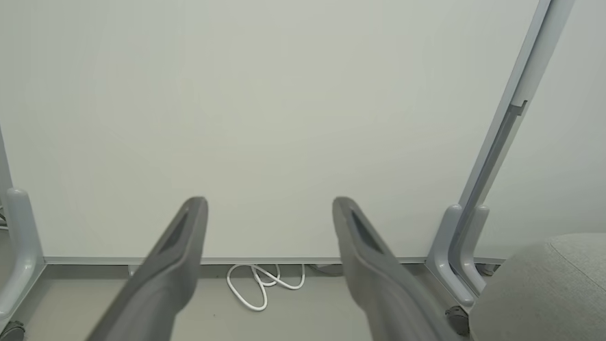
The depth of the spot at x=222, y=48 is 569 mm.
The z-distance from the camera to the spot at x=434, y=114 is 711 mm.
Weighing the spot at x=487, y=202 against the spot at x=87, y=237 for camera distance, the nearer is the spot at x=87, y=237.
